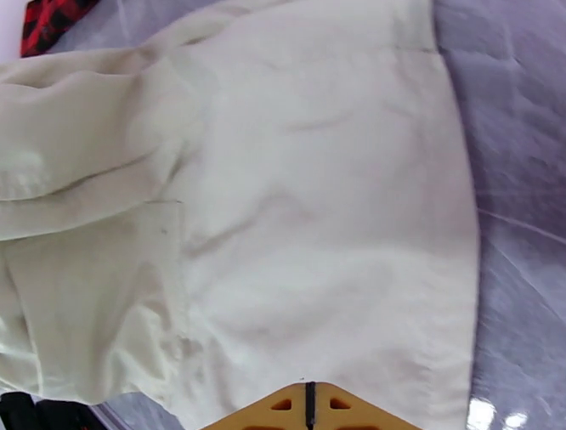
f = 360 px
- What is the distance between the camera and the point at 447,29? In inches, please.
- Approximately 5.9 in.
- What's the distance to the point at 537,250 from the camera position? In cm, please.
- Approximately 13.1 cm.
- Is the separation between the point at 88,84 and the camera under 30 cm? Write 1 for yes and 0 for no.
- 1
